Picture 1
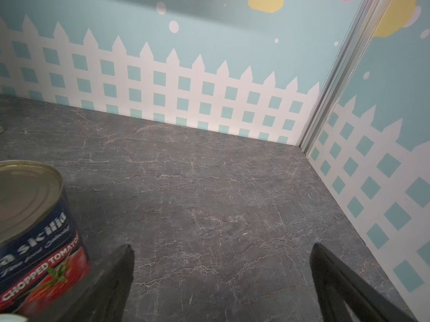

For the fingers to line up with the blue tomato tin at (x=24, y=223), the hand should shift 11 cm to the left.
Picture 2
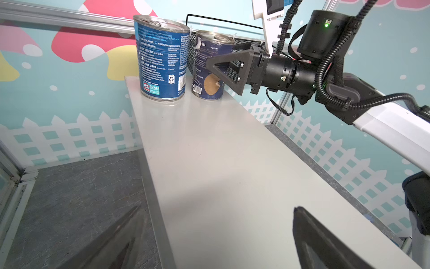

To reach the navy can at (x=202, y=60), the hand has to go left.
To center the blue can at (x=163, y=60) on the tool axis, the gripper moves 8 cm to the left and 7 cm up.
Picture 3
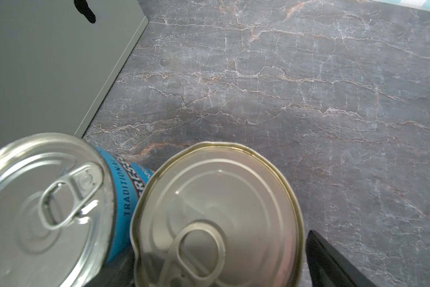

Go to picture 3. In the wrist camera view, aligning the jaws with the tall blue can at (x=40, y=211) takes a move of 9 cm to the left and 3 cm up.
